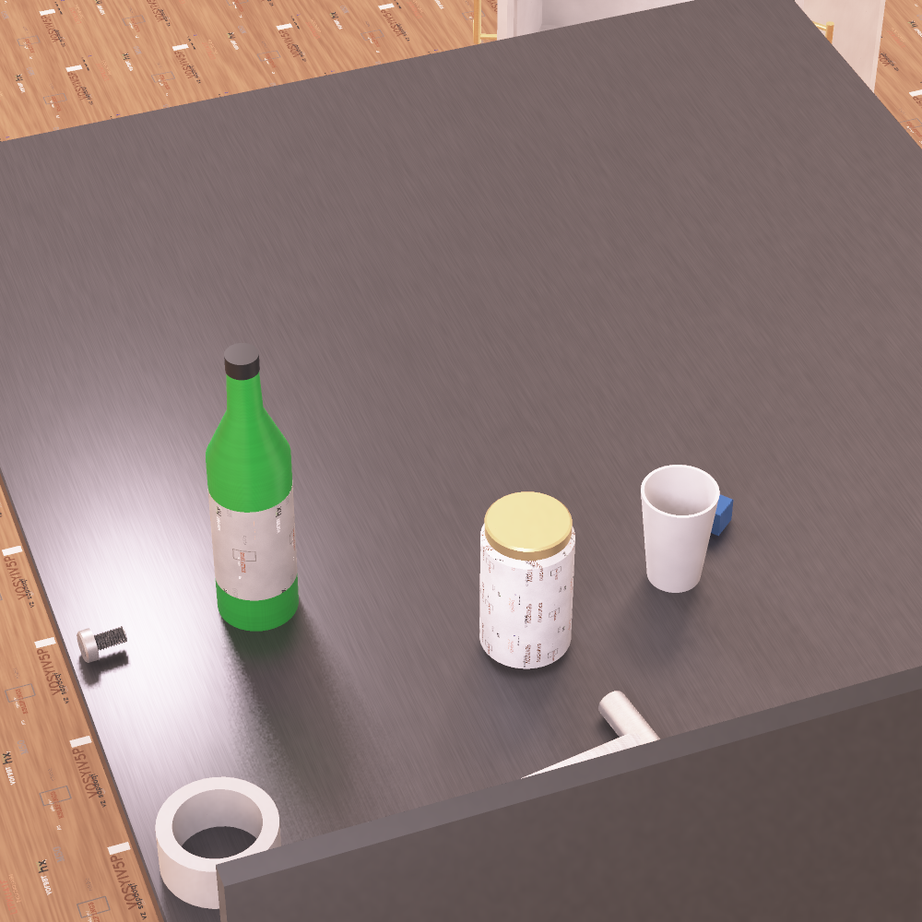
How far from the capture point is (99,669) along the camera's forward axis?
244.8 centimetres

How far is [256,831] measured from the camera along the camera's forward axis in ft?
7.522

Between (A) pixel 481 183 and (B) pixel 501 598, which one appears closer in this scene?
(B) pixel 501 598

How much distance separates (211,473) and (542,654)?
342 millimetres

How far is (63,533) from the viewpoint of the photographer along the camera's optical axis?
2583 millimetres

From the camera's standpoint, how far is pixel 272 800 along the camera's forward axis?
7.445 feet

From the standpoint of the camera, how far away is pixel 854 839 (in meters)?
2.019

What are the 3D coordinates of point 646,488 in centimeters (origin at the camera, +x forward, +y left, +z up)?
(248.7, -17.2, -2.5)

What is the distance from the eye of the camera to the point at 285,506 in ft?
7.888

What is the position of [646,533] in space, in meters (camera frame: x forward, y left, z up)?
(2.491, -0.172, -0.067)

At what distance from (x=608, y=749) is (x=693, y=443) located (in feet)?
1.455

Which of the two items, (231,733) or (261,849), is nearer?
(261,849)

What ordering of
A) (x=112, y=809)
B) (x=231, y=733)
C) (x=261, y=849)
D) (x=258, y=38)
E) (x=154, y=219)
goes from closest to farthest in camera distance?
(x=261, y=849)
(x=231, y=733)
(x=154, y=219)
(x=112, y=809)
(x=258, y=38)

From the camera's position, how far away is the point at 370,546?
257.0 centimetres

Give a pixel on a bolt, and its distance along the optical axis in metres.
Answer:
(99,642), 2.448 metres

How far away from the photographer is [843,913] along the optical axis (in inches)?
81.82

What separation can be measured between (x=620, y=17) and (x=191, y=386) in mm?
836

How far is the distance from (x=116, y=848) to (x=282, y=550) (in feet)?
3.769

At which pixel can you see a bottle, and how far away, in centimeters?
(251, 504), 237.9 centimeters
